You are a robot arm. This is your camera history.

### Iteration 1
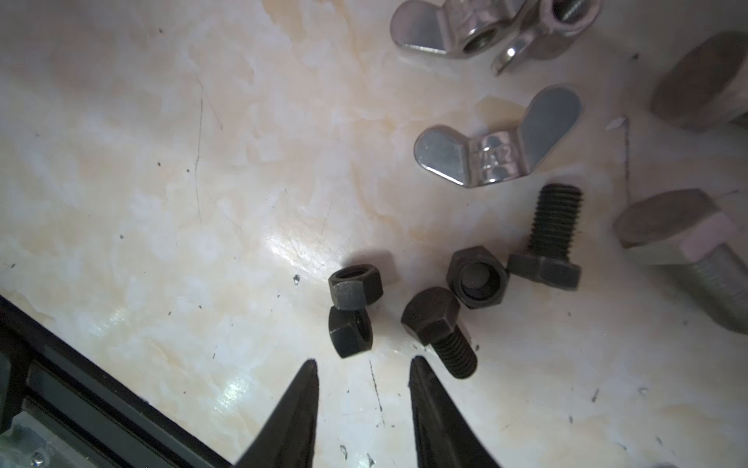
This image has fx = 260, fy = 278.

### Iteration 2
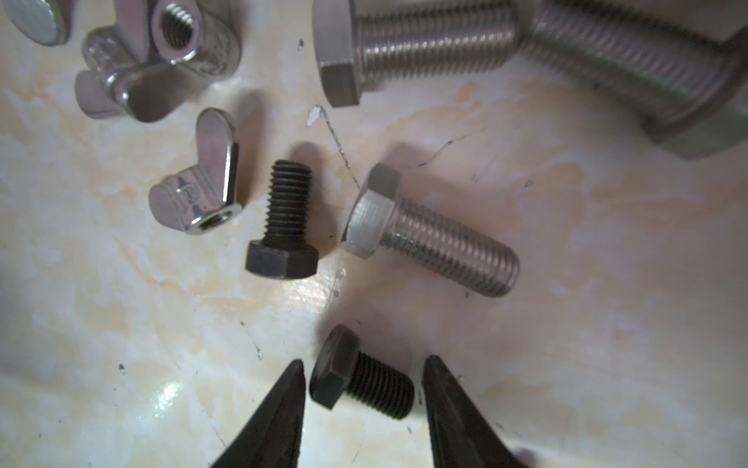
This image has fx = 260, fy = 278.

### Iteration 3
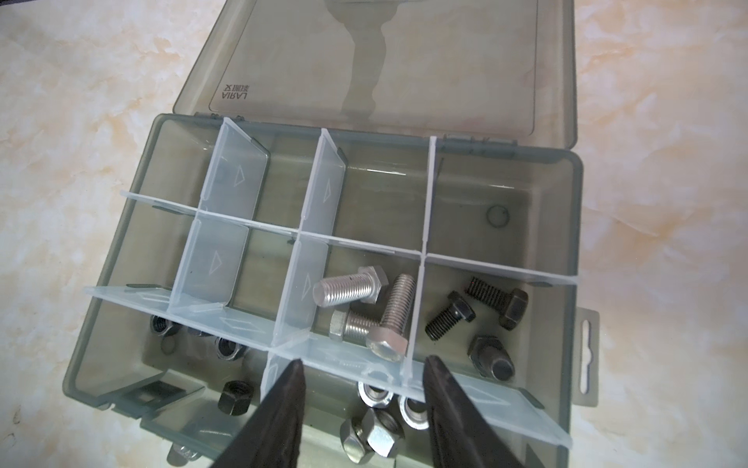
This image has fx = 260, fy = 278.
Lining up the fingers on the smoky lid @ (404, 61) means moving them 31mm right and 107mm up.
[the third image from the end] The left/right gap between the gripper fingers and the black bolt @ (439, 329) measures 27mm right.
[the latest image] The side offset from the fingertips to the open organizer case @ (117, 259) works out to 184mm left.
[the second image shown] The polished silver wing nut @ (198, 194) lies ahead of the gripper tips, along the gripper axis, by 17mm.
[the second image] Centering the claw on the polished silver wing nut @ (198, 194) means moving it 55mm left and 59mm up.
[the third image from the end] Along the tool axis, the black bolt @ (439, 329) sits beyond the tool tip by 10mm.
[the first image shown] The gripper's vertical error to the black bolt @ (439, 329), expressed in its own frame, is 12mm up.
